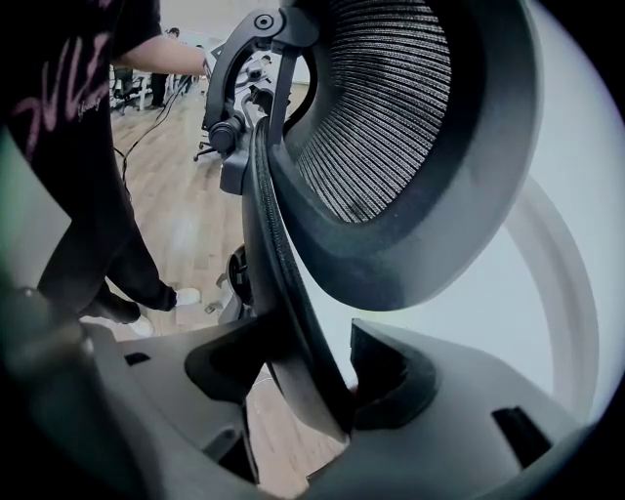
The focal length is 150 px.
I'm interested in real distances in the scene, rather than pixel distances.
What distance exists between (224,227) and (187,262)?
0.42 m

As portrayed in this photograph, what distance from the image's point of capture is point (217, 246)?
39.82 inches

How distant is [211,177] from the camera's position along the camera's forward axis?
1.31 meters

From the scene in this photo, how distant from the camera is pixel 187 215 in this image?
97.5cm

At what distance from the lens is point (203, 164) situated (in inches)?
52.46

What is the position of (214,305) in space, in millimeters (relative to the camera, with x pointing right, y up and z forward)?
(-630, -364, 803)

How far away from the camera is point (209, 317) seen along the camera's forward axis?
0.75 metres

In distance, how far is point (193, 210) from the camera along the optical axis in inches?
40.61

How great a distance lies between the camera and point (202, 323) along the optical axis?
2.346 feet

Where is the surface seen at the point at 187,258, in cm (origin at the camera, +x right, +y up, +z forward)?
(-86.9, -7.1, 84.2)

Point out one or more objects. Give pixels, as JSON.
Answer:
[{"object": "chair", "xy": [391, 108]}]

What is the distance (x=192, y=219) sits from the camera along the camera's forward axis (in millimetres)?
992

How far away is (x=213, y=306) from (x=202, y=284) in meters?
0.16
